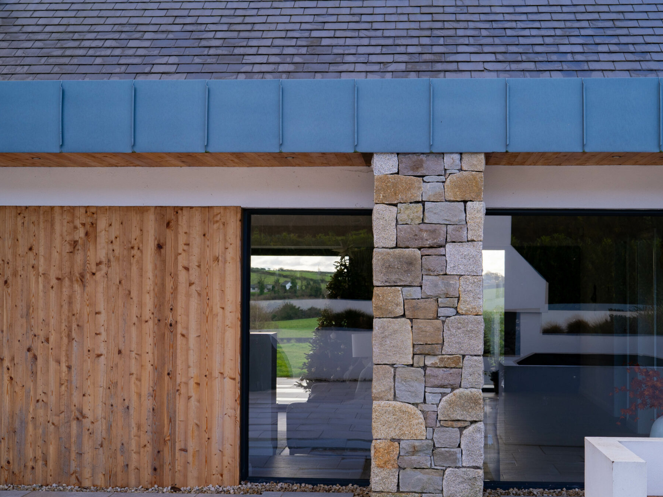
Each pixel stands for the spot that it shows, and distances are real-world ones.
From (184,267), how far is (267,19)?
2407mm

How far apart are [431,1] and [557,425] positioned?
415 cm

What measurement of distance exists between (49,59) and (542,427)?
5457 millimetres

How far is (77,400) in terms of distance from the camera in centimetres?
627

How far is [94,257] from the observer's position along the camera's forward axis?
6.30m

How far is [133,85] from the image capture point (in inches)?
208

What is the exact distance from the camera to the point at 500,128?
5.08 metres

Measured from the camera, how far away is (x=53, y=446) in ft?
20.6

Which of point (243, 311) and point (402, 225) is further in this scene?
point (243, 311)

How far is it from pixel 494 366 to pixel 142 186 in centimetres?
358

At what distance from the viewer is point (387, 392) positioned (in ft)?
17.0

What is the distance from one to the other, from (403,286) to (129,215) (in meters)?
2.67

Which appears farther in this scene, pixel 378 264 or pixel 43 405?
pixel 43 405

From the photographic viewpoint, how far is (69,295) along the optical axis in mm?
6306

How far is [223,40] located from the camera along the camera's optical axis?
20.2 feet

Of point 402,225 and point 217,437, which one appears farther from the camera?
point 217,437

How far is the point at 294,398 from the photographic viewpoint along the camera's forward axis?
20.8 feet

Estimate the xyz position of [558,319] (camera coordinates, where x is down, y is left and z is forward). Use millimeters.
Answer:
(648, -2062, 6185)

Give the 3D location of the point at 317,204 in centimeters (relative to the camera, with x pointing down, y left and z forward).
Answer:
(-40, 13, 619)

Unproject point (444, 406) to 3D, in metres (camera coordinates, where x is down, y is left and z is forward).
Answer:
(1.18, -0.85, 5.13)

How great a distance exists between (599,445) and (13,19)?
643 centimetres
